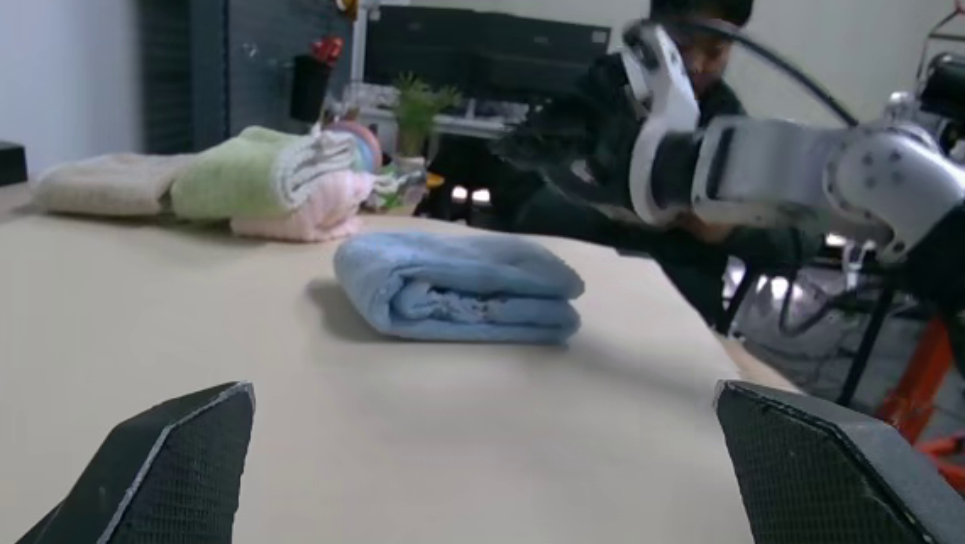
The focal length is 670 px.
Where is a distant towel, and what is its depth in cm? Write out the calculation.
Pixel: (463, 283)
Edge pixels: (338, 283), (583, 292)
Size in the image = √((583 − 338)² + (292 − 283)²) = 245 px
True size ≈ 16.8 cm
Depth = focal length × true size / size in the image = 670 × 16.8 / 245 = 45.9 cm
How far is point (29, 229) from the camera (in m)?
0.563
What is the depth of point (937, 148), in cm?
33.2
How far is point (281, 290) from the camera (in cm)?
48.0
